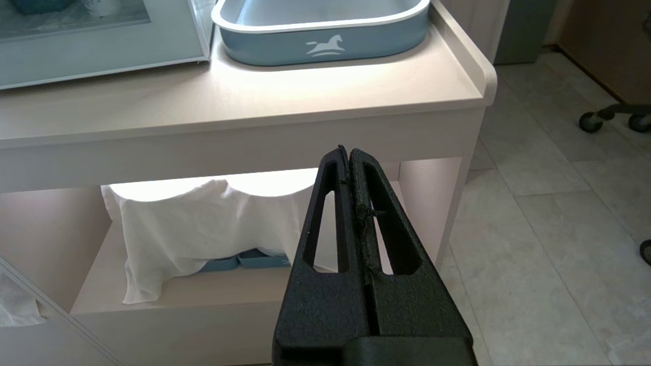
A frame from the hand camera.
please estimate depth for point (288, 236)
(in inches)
29.7 in.
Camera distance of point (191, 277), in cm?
86.9 cm.
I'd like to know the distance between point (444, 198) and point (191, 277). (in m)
0.598 m.
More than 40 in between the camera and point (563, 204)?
Yes.
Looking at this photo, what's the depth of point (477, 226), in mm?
1398 mm.
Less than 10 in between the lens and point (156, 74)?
No.
